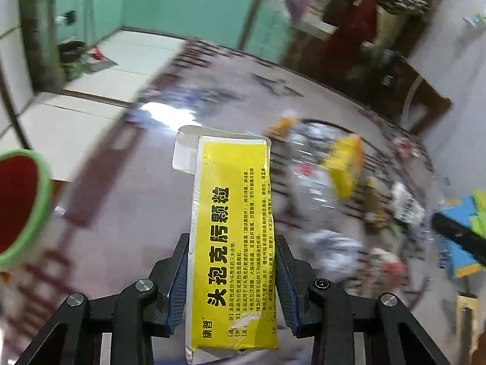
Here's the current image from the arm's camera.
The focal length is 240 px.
Does the yellow packet at 231,263 surpass 0.8 inches in width?
Answer:
yes
How far away from the viewer does the yellow packet at 231,263 sit? Don't use digits.
Answer:
four inches
